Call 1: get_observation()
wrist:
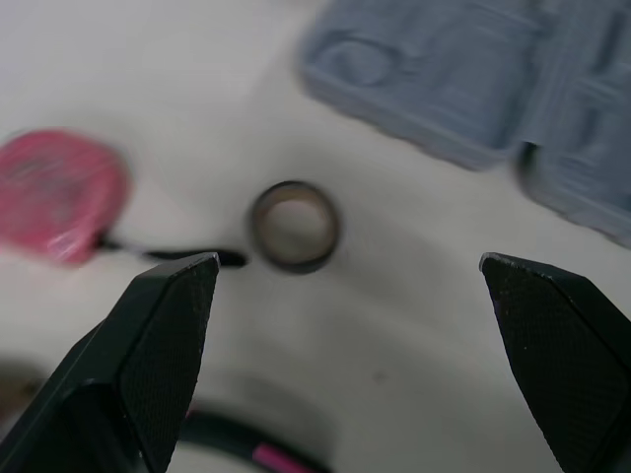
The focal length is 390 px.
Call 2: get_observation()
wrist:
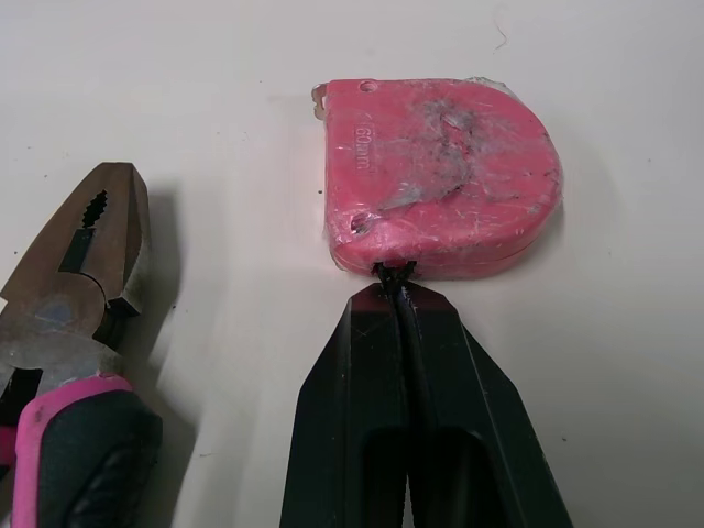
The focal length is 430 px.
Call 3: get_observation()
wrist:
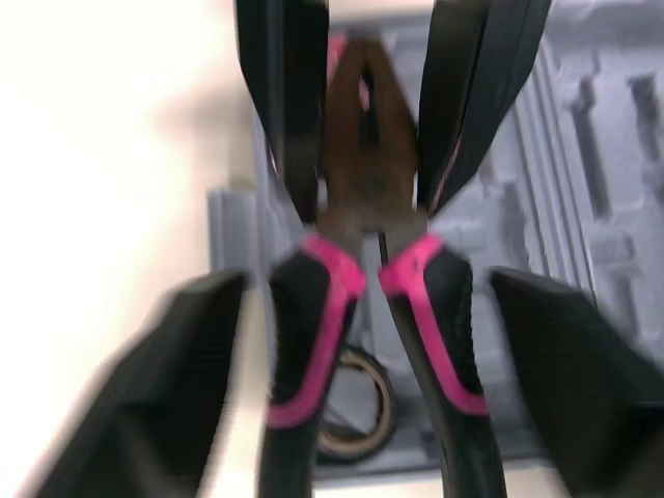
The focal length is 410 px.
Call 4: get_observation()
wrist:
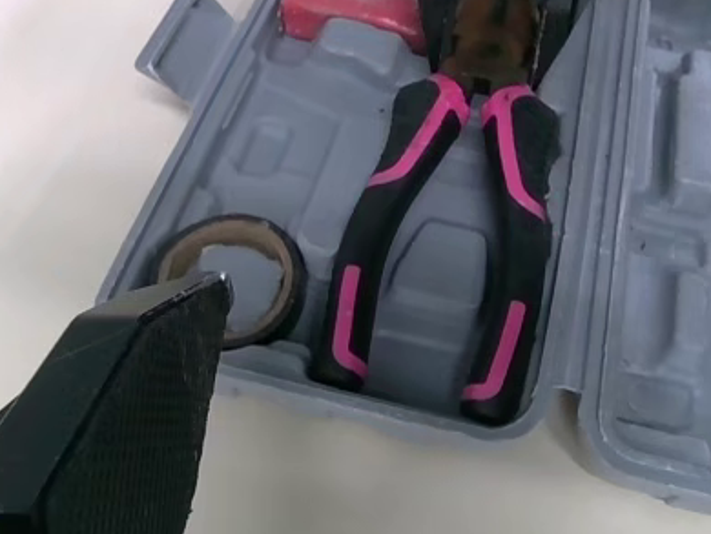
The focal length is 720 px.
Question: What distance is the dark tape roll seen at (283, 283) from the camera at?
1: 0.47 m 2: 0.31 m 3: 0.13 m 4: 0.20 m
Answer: 4

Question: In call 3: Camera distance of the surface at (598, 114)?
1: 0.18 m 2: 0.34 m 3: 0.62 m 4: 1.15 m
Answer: 1

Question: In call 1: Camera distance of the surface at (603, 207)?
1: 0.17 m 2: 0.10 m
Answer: 1

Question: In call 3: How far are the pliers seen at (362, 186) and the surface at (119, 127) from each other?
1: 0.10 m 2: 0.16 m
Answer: 2

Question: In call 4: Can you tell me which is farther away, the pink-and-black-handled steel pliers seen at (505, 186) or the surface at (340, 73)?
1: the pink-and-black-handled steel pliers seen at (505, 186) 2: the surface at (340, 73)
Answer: 2

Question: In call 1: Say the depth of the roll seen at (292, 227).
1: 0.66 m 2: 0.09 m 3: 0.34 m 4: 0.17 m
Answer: 4

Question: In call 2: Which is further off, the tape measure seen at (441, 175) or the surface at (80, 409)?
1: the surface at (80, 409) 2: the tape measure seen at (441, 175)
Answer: 2

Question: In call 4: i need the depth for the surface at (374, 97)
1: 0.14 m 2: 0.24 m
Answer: 2

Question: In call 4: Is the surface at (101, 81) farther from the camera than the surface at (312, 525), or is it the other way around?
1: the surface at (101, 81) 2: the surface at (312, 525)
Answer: 1

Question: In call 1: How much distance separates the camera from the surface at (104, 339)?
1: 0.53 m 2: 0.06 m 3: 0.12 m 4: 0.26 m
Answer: 2

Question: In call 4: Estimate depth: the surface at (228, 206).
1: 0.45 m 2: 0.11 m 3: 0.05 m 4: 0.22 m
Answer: 4

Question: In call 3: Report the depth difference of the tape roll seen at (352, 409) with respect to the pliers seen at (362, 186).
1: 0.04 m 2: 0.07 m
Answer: 2

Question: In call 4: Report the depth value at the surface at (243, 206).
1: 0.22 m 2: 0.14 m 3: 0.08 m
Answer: 1

